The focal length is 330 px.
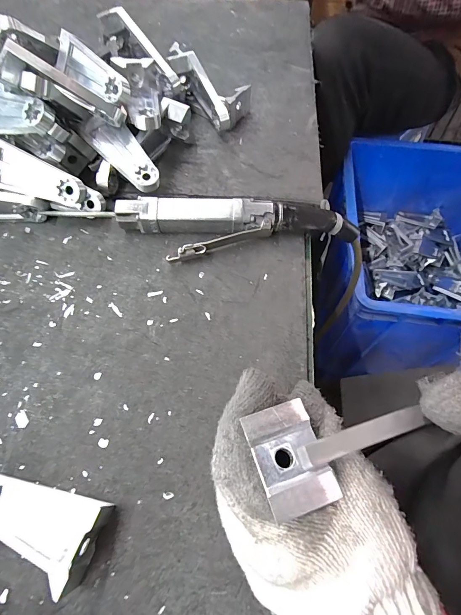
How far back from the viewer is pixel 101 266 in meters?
0.306

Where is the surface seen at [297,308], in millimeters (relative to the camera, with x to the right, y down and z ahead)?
(58, 1, 291)

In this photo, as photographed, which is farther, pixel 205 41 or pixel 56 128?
pixel 205 41

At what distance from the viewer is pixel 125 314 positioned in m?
0.283

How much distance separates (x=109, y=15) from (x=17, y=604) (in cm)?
49.1

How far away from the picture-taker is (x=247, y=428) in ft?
0.495

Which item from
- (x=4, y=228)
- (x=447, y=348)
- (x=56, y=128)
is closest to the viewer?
(x=56, y=128)

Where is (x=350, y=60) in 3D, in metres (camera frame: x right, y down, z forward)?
(0.177, -0.363, 0.490)

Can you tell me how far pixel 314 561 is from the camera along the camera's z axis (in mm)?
144

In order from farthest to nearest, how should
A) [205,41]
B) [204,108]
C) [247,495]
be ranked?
[205,41], [204,108], [247,495]

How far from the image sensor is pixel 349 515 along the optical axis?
0.496 feet

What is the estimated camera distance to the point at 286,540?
0.469 feet

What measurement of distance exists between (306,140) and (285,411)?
1.112 ft

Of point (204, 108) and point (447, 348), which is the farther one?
point (447, 348)

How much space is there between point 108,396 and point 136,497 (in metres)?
0.072

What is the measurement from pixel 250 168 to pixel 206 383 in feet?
0.779

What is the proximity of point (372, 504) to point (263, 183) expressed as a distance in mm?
295

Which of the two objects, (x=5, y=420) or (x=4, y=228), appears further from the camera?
(x=4, y=228)

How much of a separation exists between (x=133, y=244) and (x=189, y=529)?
0.782ft

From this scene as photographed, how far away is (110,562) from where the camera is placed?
20.5cm

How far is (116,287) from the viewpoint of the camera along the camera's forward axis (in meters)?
0.295

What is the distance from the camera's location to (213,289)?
29.7cm

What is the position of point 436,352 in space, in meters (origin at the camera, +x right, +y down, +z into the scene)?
(0.365, 0.080, 0.591)
